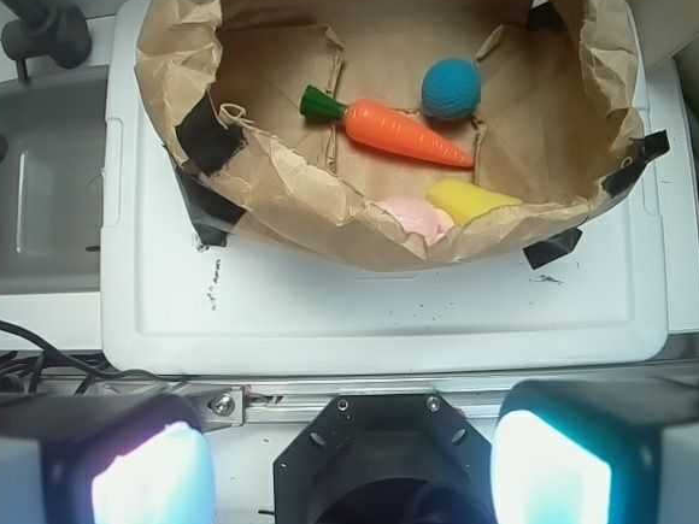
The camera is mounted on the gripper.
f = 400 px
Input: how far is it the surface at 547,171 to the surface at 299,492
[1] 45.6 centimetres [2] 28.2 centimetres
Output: 2
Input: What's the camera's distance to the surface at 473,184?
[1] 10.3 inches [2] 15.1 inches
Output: 1
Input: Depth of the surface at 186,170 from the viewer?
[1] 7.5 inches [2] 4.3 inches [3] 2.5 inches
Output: 1
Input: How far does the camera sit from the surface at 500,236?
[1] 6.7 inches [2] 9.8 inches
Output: 1
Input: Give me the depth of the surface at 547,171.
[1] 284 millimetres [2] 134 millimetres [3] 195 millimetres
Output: 1
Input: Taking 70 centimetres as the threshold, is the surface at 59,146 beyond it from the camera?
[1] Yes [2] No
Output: 2
